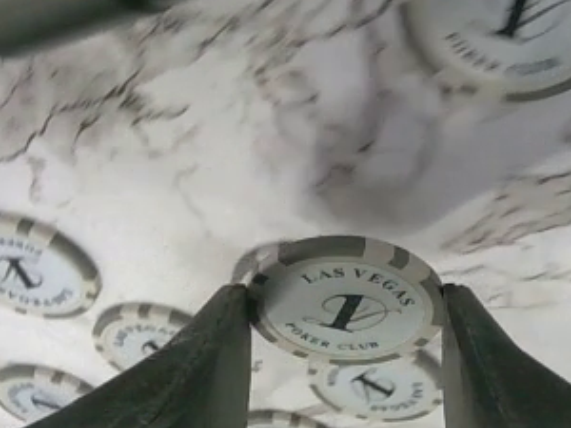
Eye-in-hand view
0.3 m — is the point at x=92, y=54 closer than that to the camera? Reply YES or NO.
YES.
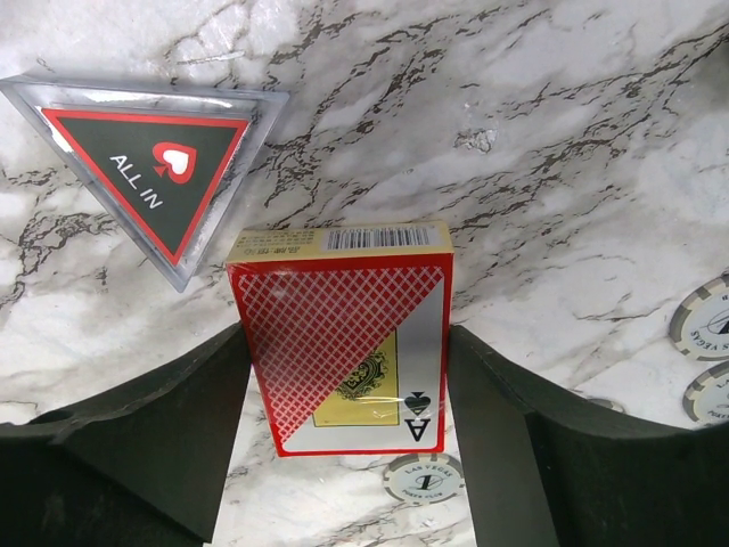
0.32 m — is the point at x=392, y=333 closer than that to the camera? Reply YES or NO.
YES.
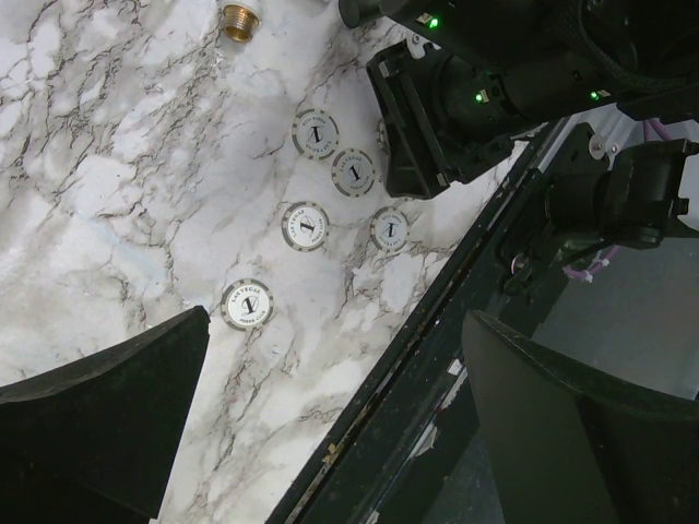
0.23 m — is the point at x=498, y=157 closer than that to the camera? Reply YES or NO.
NO.
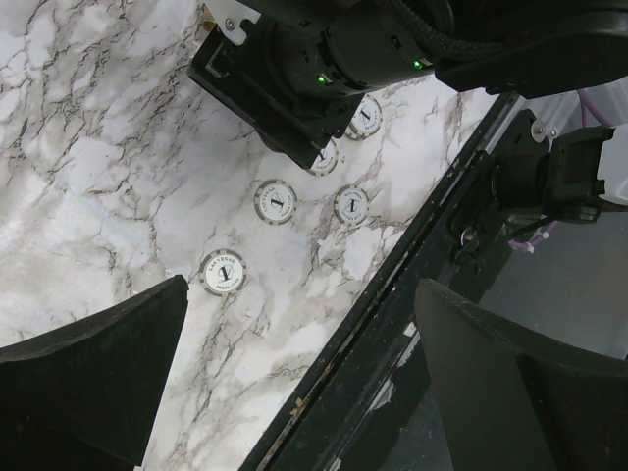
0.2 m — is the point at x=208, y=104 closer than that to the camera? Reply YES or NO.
NO.
